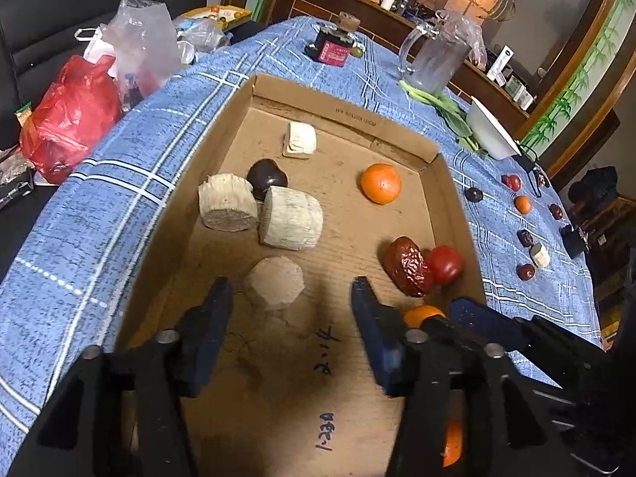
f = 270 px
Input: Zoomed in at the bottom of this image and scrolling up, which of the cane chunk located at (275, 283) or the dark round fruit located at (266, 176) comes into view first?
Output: the cane chunk
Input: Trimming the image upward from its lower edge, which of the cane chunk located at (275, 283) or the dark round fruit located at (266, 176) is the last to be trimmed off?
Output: the dark round fruit
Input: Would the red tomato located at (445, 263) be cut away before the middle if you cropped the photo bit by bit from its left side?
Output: no
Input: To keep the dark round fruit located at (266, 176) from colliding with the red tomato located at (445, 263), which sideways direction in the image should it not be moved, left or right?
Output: right
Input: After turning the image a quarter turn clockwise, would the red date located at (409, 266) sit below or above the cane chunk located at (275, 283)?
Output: below
